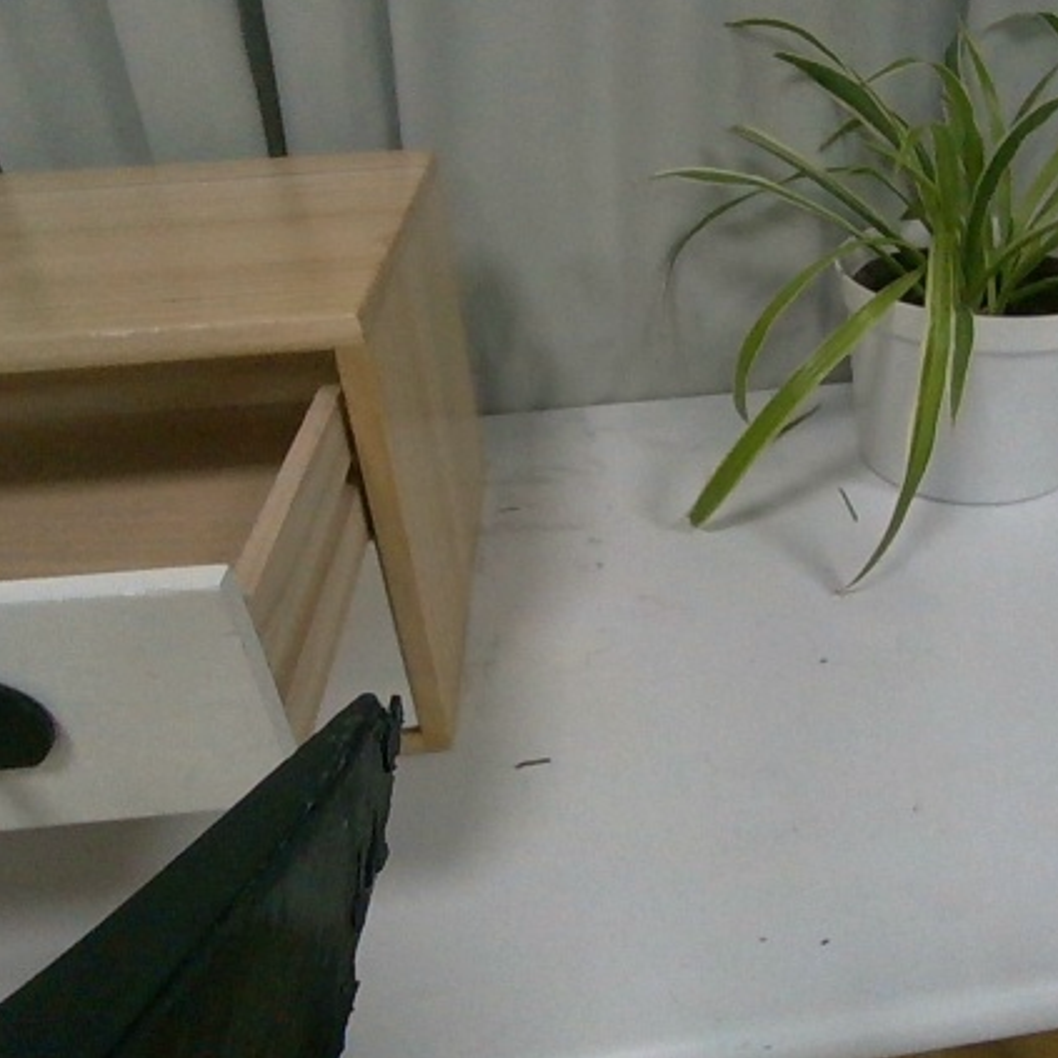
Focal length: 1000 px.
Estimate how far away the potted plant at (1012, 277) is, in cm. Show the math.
Actual size ~ 29.3 cm
Edge pixels: (1006, 22), (1018, 499)
Size in pixels = sqrt((1018 - 1006)**2 + (499 - 22)**2) = 477 px
Distance from the camera = focal length * actual size / size in pixels = 1000 * 29.3 / 477 = 61.4 cm
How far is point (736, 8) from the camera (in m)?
0.598
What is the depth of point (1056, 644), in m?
0.506
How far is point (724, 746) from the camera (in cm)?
45.2
